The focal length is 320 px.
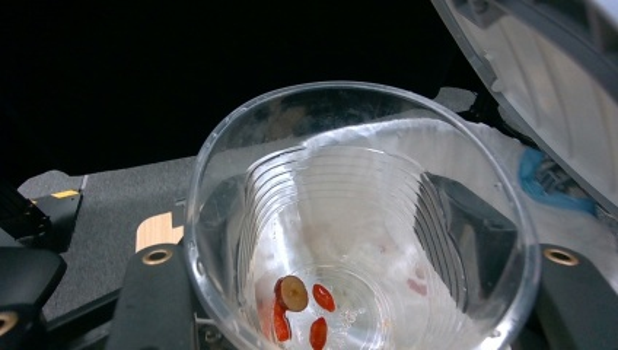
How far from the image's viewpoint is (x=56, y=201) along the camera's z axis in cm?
129.7

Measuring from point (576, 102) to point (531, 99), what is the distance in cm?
4.5

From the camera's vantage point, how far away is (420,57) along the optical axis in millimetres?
1209

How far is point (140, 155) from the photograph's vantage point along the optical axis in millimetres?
1173

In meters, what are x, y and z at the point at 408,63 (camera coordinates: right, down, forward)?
(0.386, -0.428, 1.216)

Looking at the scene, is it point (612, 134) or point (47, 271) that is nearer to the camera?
point (612, 134)

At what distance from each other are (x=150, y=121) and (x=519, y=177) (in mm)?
1111

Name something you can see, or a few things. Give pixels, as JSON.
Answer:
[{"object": "clear plastic cup", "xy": [357, 219]}]

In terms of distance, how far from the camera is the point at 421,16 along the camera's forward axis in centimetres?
105.4

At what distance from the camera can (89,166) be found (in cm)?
114.7

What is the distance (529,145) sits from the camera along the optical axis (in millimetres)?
249

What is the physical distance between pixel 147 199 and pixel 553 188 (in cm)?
139.1

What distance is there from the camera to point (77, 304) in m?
1.028

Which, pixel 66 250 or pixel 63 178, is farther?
pixel 63 178

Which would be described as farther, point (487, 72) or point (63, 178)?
point (63, 178)

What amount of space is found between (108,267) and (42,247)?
0.279 meters

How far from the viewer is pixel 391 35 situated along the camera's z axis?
1.082 metres

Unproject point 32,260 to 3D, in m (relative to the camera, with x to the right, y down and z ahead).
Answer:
(-0.342, 0.106, 0.390)
